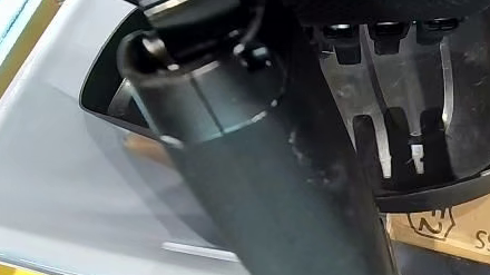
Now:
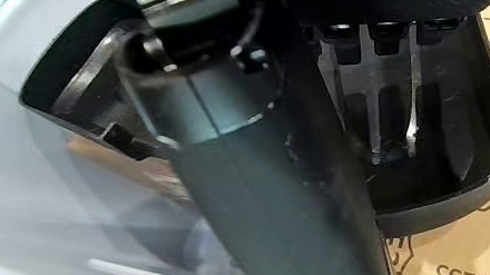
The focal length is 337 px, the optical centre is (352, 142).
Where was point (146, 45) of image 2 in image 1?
on the gripper
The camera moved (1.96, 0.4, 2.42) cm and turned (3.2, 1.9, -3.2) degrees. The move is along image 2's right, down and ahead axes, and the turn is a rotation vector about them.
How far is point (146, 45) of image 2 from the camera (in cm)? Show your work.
Same point in image 1: it moves with the camera, so can't triangulate
Depth: about 5.5 cm
